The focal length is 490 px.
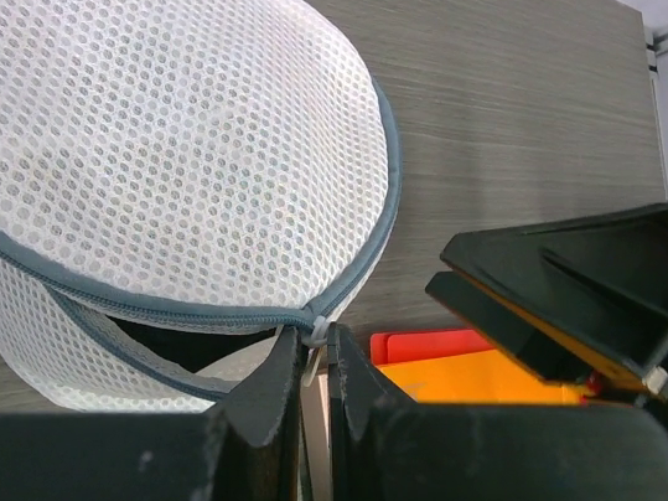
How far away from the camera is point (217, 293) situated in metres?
0.14

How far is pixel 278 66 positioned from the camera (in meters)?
0.18

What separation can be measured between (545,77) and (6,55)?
48.1 cm

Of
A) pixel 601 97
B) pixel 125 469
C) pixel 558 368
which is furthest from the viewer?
pixel 601 97

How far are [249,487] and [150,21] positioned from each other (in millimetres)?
157

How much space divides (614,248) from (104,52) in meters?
0.18

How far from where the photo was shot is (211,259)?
138mm

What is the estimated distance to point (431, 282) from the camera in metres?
0.27

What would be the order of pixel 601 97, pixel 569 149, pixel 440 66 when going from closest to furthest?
1. pixel 440 66
2. pixel 569 149
3. pixel 601 97

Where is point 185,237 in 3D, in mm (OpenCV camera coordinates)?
(-42, -4, 138)

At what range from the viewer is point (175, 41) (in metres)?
0.16

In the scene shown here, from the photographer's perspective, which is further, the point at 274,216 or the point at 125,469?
the point at 274,216

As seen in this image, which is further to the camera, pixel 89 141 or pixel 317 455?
pixel 317 455

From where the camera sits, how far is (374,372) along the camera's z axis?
0.10m

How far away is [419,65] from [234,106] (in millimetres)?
278

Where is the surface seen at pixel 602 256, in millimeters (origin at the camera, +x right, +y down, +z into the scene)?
(99, 2, 178)

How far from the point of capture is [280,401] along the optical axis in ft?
0.28

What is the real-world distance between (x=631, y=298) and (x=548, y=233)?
0.04 meters

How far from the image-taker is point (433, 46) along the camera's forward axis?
0.41m

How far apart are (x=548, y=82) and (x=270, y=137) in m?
0.42

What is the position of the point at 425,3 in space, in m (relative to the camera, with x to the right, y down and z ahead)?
(0.076, -0.206, 0.413)

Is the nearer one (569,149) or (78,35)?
(78,35)

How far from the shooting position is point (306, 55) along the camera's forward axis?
191mm
